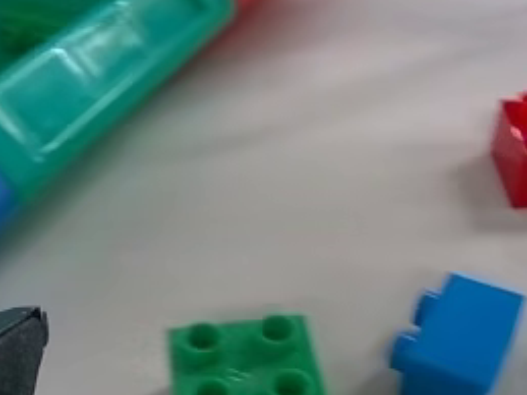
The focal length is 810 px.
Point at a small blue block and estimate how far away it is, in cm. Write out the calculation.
Pixel: (450, 359)
Endpoints: (416, 331), (502, 363)
Apparent size = √((502 - 416)² + (363 - 331)²) = 92 px
True size ≈ 2.0 cm
Depth = focal length · true size / apparent size = 810 · 2.0 / 92 = 17.6 cm
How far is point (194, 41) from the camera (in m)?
0.263
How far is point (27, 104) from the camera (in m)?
0.211
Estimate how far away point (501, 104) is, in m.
0.250
